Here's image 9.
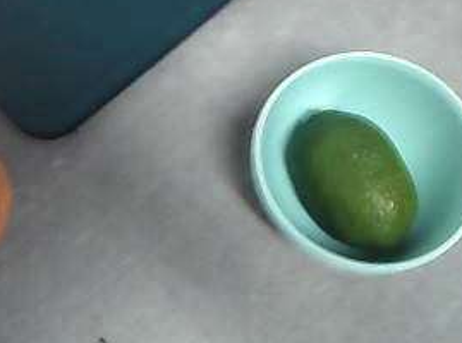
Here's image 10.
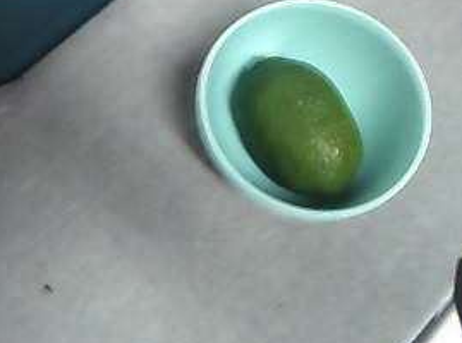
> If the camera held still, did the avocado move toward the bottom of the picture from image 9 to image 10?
No
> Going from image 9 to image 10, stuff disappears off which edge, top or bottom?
Top
